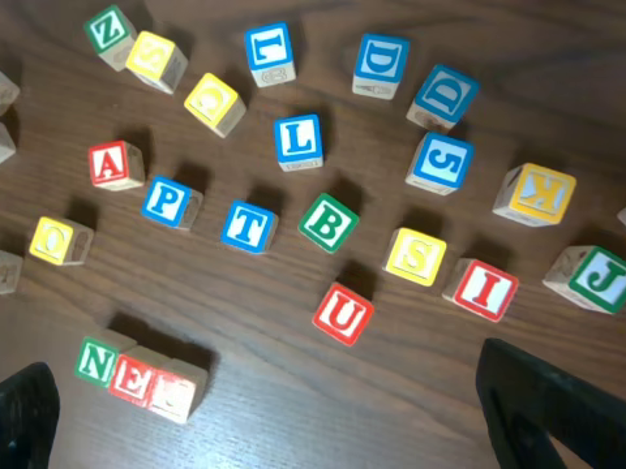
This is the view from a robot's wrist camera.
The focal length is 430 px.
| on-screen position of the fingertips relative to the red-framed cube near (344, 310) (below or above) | below |
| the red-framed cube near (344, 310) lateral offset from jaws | right 6cm |
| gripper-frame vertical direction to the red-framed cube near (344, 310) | down |
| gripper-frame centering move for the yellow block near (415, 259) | right 10cm, down 6cm |
